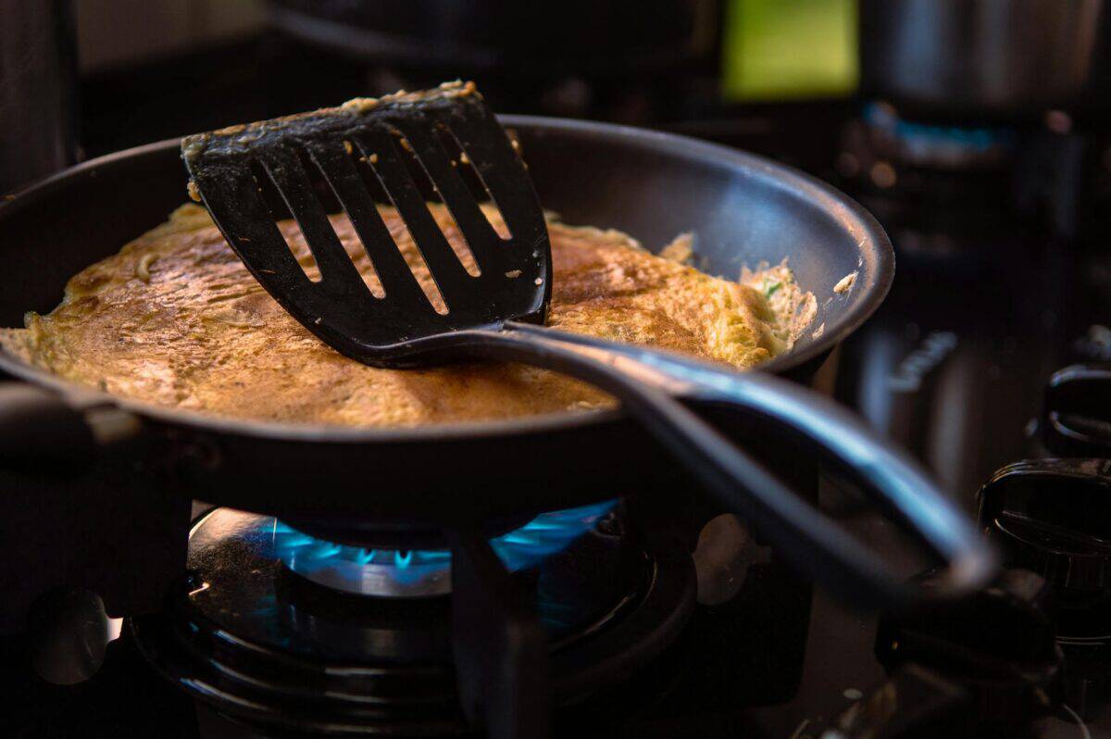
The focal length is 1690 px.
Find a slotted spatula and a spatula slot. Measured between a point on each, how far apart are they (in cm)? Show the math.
Slotted spatula: pixel (521, 316), depth: about 47.8 cm
Spatula slot: pixel (418, 220), depth: about 48.7 cm
Offset across the image: about 4.1 cm
Depth offset = 48.7 - 47.8 = 0.9 cm
Total distance = sqrt(offset across the image^2 + depth offset^2) = sqrt(4.1^2 + 0.9^2) = 4.2 cm
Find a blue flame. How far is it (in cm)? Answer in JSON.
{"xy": [440, 560], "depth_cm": 44.7}
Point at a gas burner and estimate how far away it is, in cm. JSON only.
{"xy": [396, 644], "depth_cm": 42.8}
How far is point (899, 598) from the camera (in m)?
0.31
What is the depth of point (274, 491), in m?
0.38
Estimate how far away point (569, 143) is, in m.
0.57
